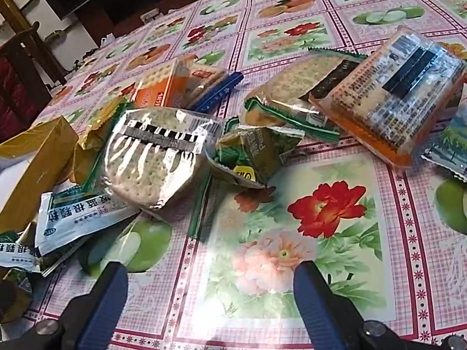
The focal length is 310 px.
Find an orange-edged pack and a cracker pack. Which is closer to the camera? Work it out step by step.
Orange-edged pack: at (398, 95), depth ≈ 14.1 cm
Cracker pack: at (151, 160), depth ≈ 19.7 cm
Comparison: 14.1 < 19.7
Answer: orange-edged pack
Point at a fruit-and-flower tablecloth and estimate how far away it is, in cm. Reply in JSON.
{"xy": [263, 250], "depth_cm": 15.3}
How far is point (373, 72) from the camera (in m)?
0.152
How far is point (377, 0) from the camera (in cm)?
27.8
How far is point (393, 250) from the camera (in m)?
0.119
